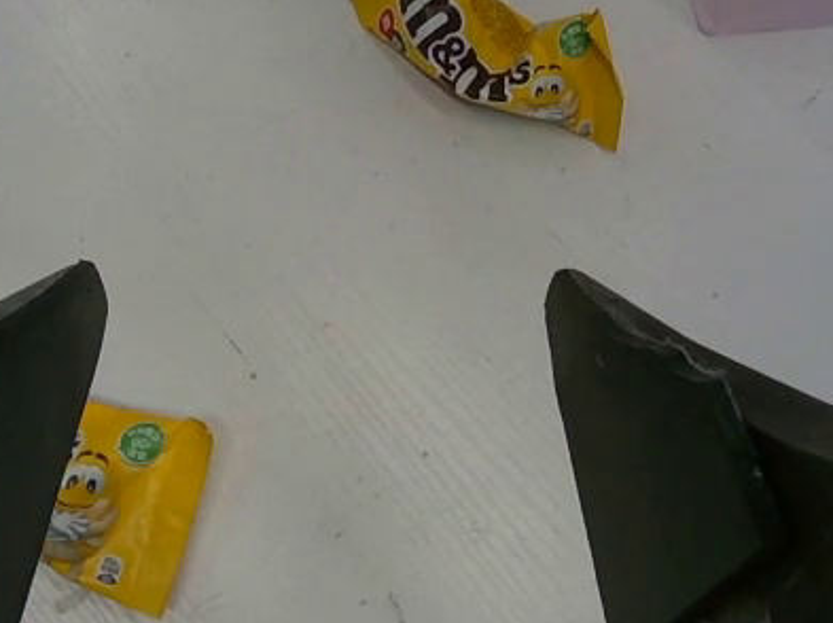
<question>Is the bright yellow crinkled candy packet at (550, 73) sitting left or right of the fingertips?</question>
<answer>Should be right.</answer>
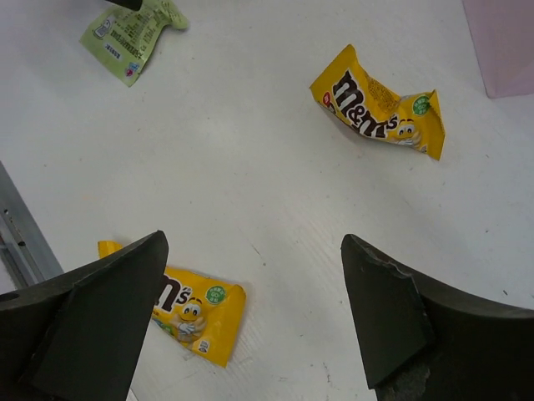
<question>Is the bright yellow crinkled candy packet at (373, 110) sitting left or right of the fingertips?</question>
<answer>Should be right.</answer>
